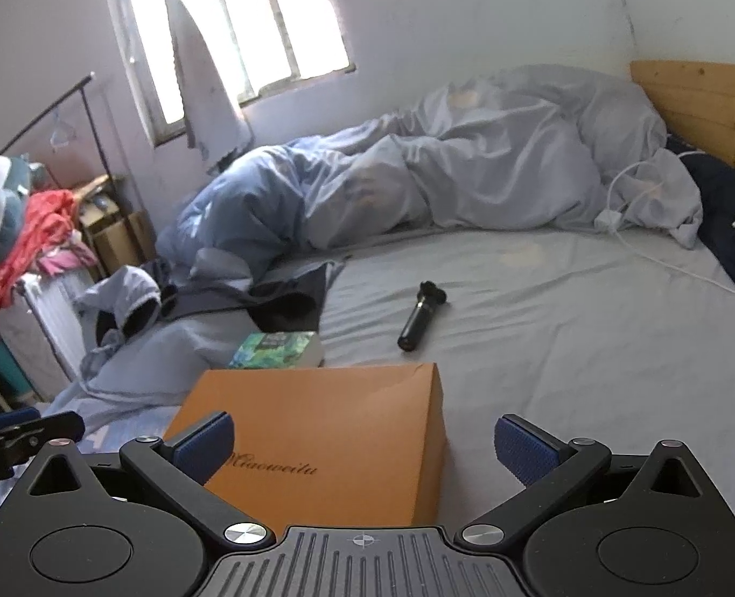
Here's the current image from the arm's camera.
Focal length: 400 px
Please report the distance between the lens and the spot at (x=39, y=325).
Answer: Approx. 97.0cm
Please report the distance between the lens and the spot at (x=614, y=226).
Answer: Approx. 75.1cm
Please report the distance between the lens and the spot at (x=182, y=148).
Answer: Approx. 141.1cm
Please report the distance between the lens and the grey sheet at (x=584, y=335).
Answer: Approx. 51.1cm
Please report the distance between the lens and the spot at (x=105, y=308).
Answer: Approx. 74.9cm
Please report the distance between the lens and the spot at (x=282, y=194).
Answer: Approx. 96.1cm
